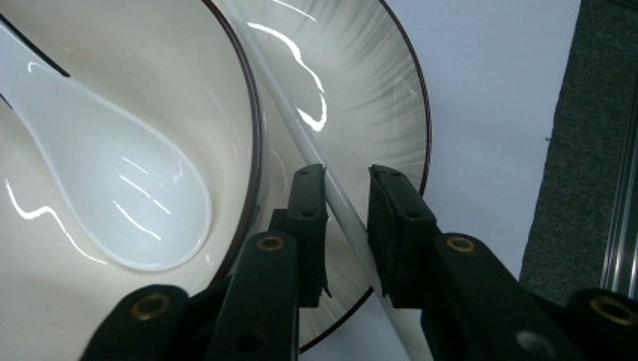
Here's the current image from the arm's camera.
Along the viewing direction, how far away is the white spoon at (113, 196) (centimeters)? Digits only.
10.9
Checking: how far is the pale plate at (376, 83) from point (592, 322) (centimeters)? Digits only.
10.6
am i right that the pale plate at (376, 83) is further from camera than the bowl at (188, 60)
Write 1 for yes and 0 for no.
1
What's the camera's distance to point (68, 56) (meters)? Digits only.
0.103
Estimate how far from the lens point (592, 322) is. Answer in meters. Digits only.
0.054
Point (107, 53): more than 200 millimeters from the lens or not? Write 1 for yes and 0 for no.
0
